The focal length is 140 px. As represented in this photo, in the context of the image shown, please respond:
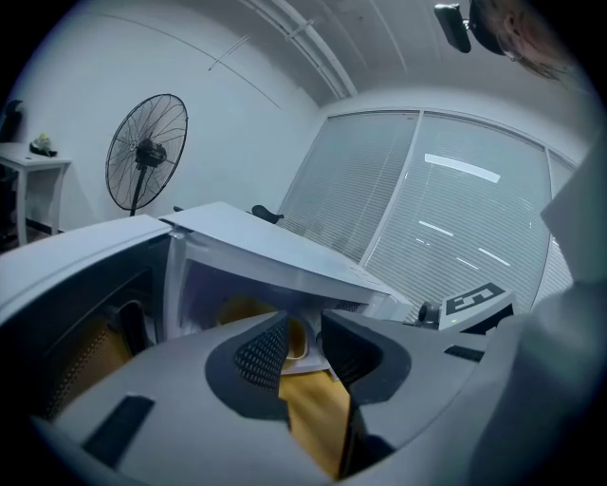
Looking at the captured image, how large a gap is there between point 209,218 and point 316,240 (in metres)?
1.06

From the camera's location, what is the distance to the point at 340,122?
4.276ft

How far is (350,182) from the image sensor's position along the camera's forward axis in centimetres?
108.9

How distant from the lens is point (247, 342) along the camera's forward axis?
0.06 m

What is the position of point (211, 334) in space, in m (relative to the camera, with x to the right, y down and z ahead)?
(-0.053, 0.053, 0.064)

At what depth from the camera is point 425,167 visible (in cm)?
72.1

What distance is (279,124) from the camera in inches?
51.47

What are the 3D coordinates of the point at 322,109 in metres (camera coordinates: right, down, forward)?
(0.252, -1.784, 1.516)

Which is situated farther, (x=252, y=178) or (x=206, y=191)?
(x=252, y=178)

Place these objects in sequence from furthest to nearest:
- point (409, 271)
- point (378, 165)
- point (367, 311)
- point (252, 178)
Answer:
point (252, 178), point (378, 165), point (409, 271), point (367, 311)

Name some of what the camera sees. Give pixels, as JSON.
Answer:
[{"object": "desk", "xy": [313, 418]}]

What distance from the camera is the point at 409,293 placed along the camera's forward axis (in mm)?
676

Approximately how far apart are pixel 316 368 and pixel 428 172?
1.17m

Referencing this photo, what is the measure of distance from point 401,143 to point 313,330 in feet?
4.36

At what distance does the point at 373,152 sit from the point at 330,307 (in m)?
1.24

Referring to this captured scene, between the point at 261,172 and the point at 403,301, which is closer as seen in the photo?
the point at 403,301

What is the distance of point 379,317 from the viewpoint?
240 millimetres

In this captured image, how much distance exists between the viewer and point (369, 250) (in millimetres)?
878
